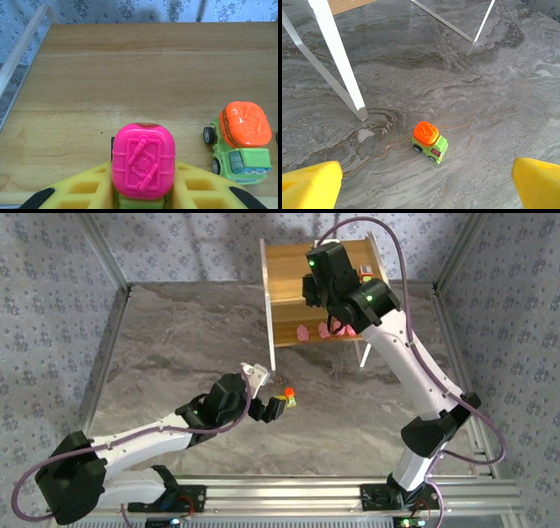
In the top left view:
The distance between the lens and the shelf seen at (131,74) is 169 mm.
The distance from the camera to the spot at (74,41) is 197 mm.
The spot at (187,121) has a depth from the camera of 142 mm.
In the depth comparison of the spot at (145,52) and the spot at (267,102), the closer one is the spot at (267,102).
